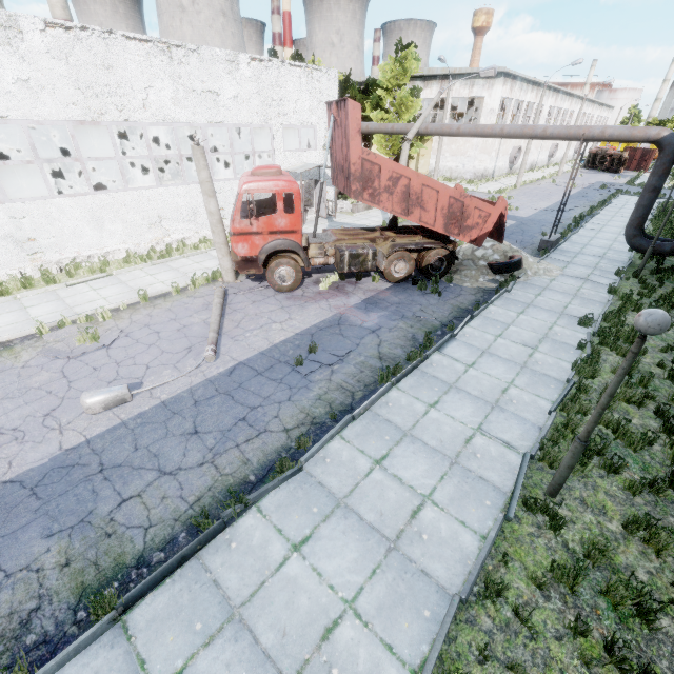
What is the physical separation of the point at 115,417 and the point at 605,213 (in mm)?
32512

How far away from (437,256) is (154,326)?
10.1 metres

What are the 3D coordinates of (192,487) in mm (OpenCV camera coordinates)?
(-2442, 2531, 5684)

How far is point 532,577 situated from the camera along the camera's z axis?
454 centimetres

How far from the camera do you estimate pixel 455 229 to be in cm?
1228

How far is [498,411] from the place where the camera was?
7.26 m

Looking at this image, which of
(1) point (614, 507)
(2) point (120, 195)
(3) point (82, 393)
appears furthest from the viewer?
(2) point (120, 195)

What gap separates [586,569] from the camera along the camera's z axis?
4.45 metres

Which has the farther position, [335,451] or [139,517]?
[335,451]

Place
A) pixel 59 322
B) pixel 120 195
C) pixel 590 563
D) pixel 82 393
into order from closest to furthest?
pixel 590 563
pixel 82 393
pixel 59 322
pixel 120 195

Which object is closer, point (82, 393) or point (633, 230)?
point (82, 393)

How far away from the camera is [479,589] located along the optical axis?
4.50m

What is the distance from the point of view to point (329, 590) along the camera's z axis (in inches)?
175

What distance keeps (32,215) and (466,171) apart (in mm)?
39187

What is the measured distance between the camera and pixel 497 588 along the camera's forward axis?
4.23m

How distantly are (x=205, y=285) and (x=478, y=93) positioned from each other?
122ft

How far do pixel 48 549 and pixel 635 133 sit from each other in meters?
21.1

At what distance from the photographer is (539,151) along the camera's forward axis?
163 ft

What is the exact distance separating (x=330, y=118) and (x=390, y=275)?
231 inches

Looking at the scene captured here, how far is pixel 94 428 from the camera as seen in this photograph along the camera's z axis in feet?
22.1

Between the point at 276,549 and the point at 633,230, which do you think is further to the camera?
the point at 633,230

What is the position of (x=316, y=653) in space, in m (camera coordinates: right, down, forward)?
(-0.24, 3.68, 3.92)

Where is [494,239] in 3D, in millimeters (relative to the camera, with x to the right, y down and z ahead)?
(6274, -3882, 13430)
